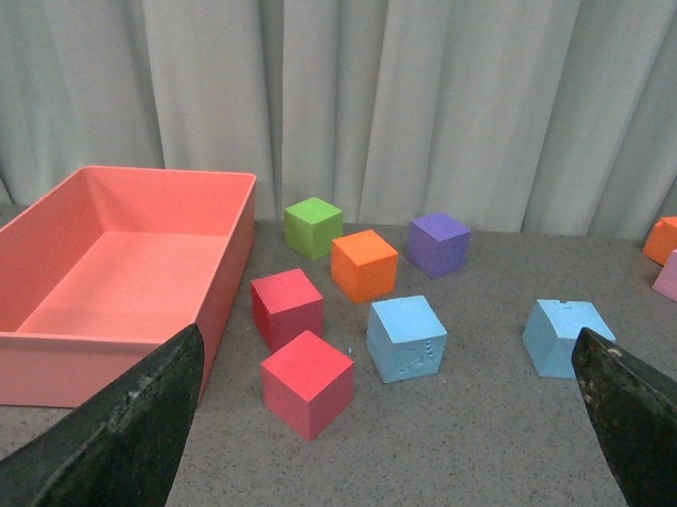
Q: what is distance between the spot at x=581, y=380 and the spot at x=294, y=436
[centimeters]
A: The actual distance between the spot at x=581, y=380 and the spot at x=294, y=436 is close to 33.6 centimeters.
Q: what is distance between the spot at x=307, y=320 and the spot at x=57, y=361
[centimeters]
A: The actual distance between the spot at x=307, y=320 and the spot at x=57, y=361 is close to 22.5 centimeters.
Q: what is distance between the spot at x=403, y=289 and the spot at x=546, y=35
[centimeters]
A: The actual distance between the spot at x=403, y=289 and the spot at x=546, y=35 is close to 36.9 centimeters.
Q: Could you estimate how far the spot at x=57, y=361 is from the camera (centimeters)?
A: From the viewpoint of this photo, the spot at x=57, y=361 is 35.9 centimeters away.
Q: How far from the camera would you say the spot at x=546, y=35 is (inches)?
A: In camera coordinates, the spot at x=546, y=35 has a depth of 21.9 inches.
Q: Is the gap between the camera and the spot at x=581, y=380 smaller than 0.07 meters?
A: No.
